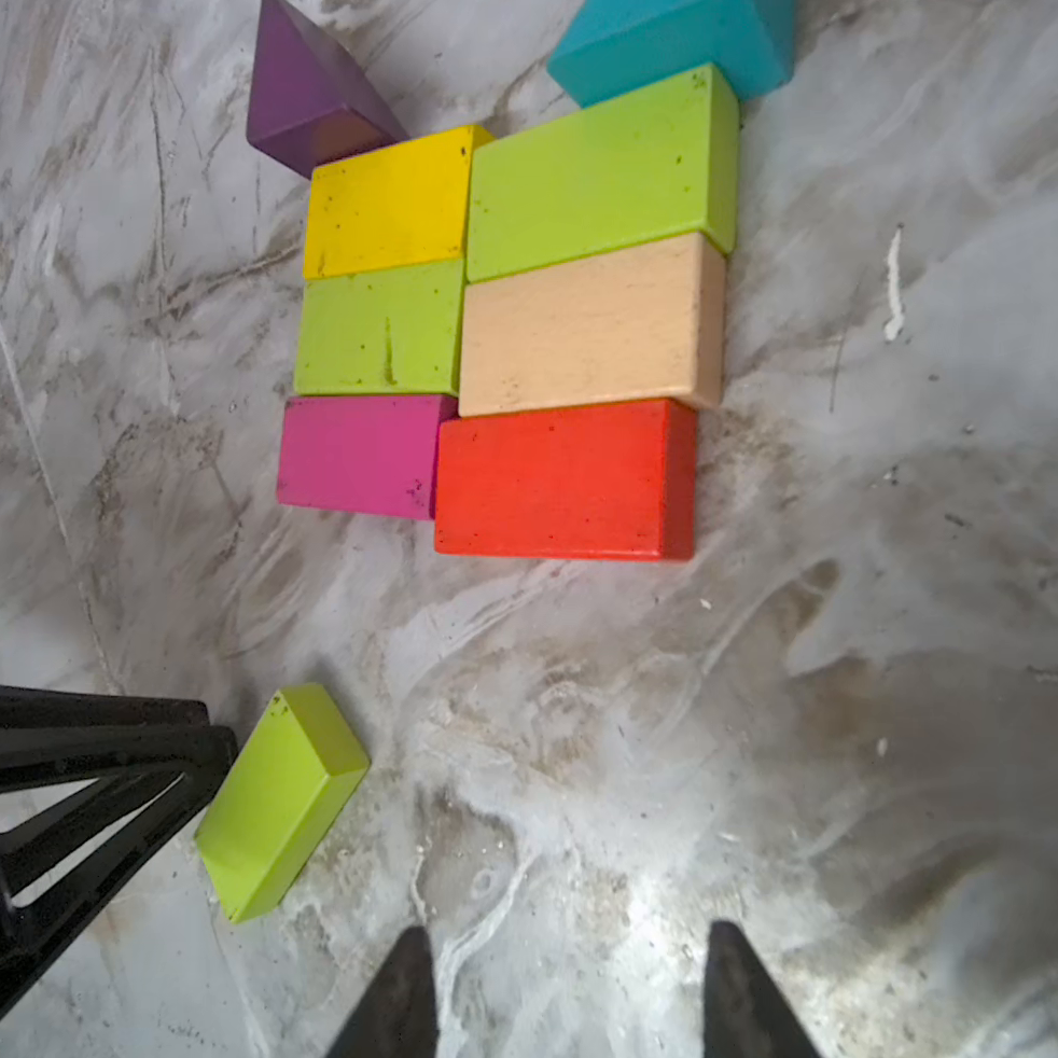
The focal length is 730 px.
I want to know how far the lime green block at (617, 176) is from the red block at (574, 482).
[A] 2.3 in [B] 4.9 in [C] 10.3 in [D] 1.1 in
A
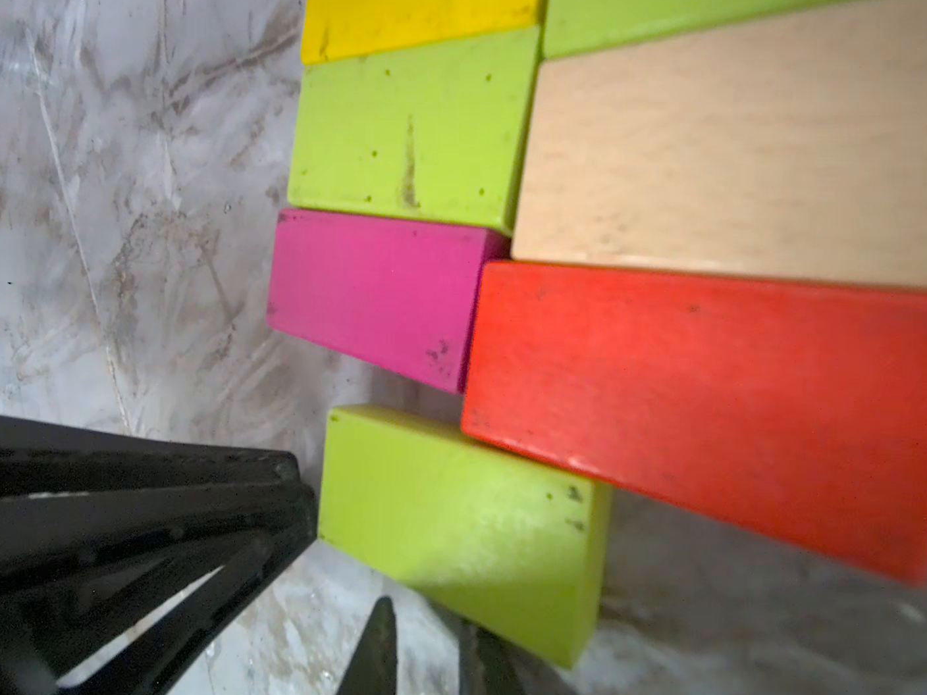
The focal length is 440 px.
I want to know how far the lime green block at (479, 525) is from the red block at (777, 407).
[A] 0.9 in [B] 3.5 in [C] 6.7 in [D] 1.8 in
D
